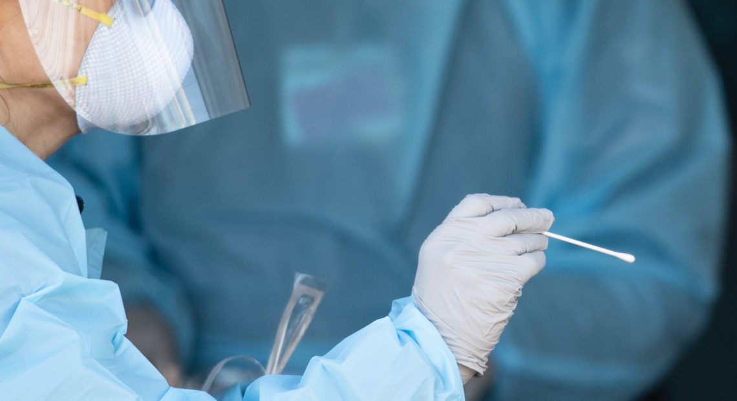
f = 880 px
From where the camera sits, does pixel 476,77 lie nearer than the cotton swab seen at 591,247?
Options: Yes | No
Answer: No
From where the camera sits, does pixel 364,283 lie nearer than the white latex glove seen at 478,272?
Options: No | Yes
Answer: No
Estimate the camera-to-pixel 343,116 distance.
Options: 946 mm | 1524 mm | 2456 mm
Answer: 946 mm
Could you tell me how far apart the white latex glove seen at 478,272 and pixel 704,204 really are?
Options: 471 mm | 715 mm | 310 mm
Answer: 310 mm
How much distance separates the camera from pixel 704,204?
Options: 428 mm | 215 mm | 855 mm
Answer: 855 mm
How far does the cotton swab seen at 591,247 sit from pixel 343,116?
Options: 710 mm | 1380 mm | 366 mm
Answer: 366 mm
